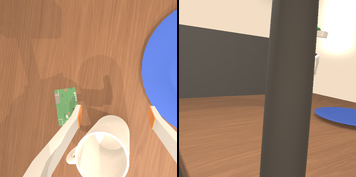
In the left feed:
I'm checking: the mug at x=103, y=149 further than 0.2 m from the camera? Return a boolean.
True
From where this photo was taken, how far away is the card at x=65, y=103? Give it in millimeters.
The depth is 331 mm.
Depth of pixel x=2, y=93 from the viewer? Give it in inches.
Roughly 15.1 in from the viewpoint.
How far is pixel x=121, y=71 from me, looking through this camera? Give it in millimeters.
Maybe 291 mm.
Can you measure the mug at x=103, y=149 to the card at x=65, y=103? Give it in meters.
approx 0.133 m
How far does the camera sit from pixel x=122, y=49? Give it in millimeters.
I'd say 290 mm.
